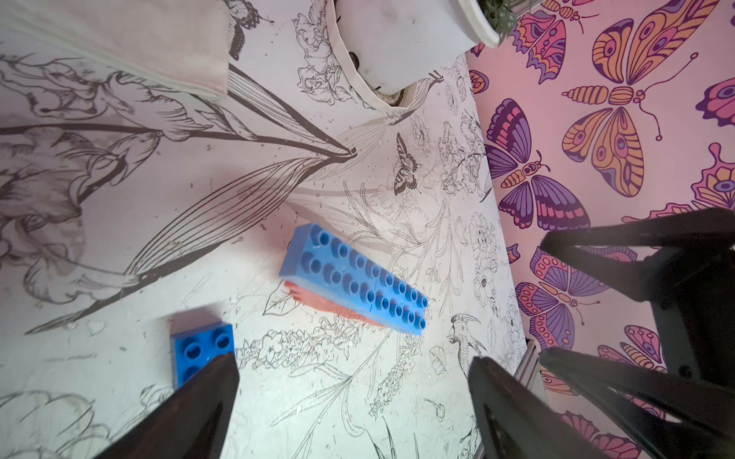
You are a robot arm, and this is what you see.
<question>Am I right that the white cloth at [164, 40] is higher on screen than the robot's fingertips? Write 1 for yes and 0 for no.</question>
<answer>1</answer>
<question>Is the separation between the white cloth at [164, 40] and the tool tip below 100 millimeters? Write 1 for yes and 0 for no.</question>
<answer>0</answer>
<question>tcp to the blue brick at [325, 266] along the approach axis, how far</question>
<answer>6.4 centimeters</answer>
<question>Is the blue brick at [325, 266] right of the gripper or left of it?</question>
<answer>left</answer>
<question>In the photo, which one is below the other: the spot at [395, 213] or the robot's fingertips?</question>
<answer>the robot's fingertips</answer>
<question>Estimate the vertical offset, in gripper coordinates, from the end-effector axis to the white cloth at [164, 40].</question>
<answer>11.5 centimeters up</answer>
